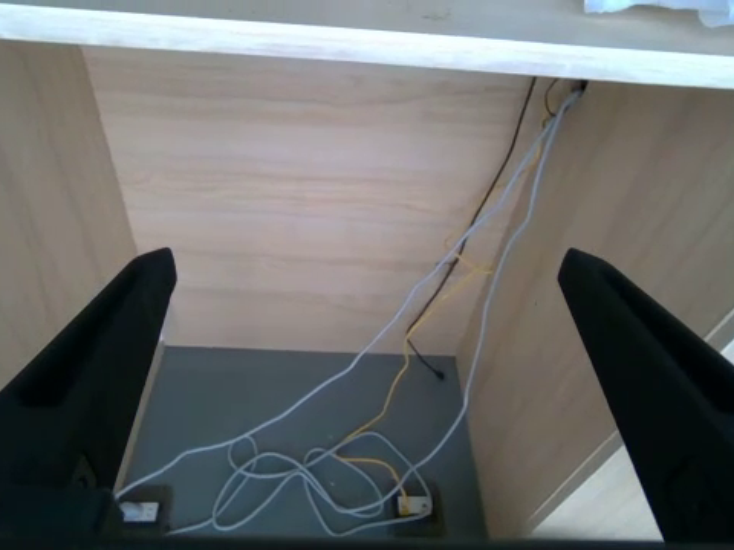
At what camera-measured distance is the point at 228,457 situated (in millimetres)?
1089

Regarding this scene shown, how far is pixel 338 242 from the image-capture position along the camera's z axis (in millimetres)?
1041

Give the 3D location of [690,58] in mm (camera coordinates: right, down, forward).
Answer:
(172, -115, 289)

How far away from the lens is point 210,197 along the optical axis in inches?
37.47

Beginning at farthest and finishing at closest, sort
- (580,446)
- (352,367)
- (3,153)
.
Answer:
(352,367) → (580,446) → (3,153)

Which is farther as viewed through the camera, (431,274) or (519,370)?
(431,274)

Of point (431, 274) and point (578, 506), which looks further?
point (431, 274)

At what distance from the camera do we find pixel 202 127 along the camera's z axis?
85.7cm

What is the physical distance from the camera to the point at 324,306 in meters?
1.170

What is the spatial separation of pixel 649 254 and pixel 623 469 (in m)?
0.288

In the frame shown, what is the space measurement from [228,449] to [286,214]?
1.730 feet

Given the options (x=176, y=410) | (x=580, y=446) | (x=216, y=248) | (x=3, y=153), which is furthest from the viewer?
(x=176, y=410)

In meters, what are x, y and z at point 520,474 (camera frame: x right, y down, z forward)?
(0.272, 0.355, 0.927)

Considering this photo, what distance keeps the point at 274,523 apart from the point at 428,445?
369 millimetres

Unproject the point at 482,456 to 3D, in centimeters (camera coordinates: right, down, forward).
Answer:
(24.6, 38.7, 110.9)

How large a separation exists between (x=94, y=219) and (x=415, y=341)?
75.7 cm

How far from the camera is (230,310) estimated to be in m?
1.166

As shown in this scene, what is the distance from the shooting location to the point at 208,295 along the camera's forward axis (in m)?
1.130

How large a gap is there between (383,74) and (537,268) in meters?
0.409

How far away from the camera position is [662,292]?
60.7cm

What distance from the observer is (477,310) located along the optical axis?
117.1 cm

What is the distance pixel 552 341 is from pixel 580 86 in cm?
39.4

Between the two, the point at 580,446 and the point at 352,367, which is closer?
the point at 580,446
